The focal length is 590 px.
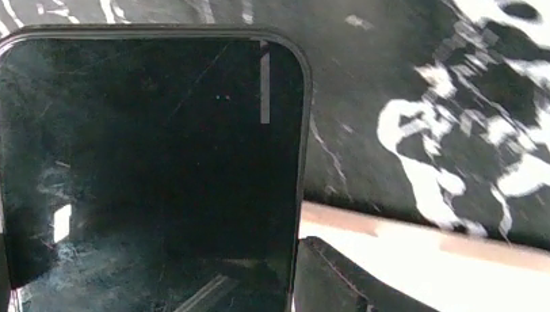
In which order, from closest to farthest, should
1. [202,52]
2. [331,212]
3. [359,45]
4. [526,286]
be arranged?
[202,52], [359,45], [526,286], [331,212]

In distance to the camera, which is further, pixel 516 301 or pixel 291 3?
pixel 516 301

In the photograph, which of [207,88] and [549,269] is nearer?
[207,88]

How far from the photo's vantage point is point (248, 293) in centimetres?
14.6

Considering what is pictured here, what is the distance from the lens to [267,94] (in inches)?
4.97

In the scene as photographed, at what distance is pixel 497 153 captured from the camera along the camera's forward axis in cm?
18.1

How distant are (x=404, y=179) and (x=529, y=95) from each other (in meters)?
0.050

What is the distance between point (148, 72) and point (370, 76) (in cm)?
8.4

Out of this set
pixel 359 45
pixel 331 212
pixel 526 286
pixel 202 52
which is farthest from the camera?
pixel 331 212

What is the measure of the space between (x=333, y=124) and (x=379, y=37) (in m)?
0.037

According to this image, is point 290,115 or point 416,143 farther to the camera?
point 416,143

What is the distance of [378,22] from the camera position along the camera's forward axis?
17.3cm

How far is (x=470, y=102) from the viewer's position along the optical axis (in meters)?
0.175

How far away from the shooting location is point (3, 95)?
4.68 inches

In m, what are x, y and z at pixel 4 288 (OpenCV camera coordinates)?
(-0.064, 0.031, 0.131)

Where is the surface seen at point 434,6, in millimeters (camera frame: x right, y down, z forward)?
(41, -39, 163)

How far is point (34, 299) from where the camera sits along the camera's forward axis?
139 mm

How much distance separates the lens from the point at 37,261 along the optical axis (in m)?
0.135

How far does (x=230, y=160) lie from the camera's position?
131 mm

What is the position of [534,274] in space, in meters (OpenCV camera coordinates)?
(0.080, 0.037, 0.196)

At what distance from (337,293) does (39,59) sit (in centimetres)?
7.6

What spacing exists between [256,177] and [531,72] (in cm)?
7.9

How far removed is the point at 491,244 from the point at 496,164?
3.0 cm
